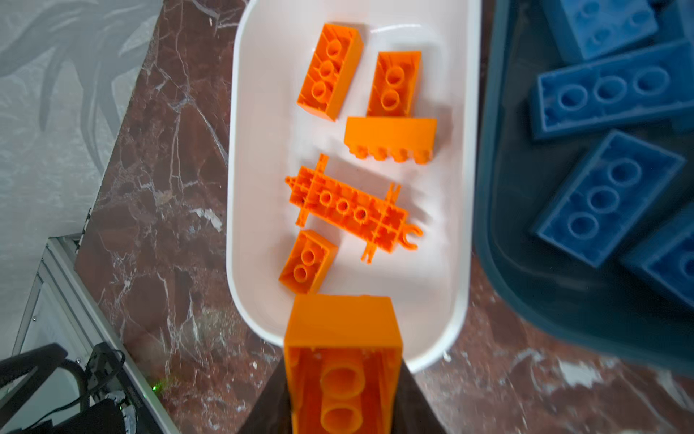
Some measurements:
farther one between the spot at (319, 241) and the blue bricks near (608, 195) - the spot at (319, 241)
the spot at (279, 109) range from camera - 22 cm
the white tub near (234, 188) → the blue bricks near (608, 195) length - 23 cm
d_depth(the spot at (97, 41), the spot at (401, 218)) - 17 cm
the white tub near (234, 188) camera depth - 18 cm
